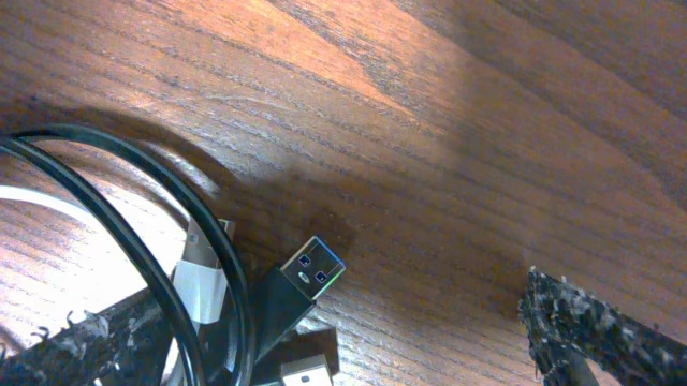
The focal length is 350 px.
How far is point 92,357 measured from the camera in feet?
0.212

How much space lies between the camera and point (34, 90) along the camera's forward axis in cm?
9.1

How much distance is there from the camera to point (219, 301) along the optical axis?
0.089 m

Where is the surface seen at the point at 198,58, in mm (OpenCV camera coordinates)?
(-37, -34, 89)

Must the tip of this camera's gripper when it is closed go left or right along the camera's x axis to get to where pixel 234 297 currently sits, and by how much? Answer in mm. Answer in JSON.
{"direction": "left", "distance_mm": 27}

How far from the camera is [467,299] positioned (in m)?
0.096

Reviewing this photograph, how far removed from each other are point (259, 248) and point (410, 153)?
4.8 centimetres

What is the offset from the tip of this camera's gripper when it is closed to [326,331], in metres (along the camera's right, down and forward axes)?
(-0.004, 0.005, 0.003)

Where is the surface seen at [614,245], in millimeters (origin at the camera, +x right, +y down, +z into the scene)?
(75, 15, 94)

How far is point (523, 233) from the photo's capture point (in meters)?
0.094

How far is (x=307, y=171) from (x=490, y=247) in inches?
2.10

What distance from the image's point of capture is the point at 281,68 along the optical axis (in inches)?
3.51

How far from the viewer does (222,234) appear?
8.8cm

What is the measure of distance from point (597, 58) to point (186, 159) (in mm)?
110

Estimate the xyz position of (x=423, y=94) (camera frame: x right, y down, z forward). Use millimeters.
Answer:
(21, -25, 90)

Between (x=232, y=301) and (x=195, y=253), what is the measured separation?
1.5cm

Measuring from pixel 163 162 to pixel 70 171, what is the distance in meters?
0.023

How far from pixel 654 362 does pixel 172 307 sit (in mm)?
99

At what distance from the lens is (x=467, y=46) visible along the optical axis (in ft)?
0.289

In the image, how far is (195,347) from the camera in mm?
86

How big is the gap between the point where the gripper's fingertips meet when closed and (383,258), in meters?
0.020
